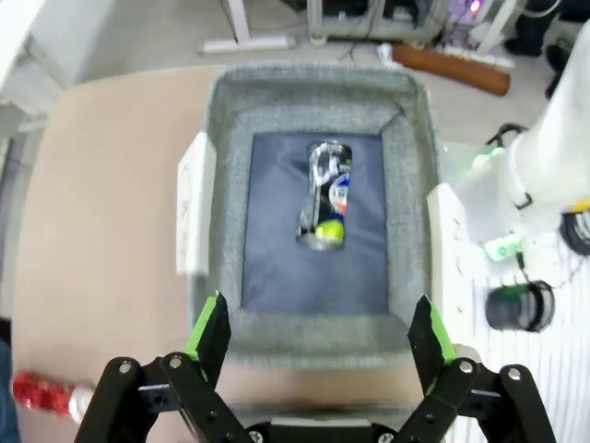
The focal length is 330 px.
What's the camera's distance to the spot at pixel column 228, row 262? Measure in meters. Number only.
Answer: 0.33
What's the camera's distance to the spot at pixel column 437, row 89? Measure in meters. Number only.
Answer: 1.28
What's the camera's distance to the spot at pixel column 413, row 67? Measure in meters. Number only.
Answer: 1.32
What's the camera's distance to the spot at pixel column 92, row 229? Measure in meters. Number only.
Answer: 0.35
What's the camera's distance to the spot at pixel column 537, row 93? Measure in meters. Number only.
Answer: 1.27
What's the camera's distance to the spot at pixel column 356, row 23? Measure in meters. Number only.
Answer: 1.27
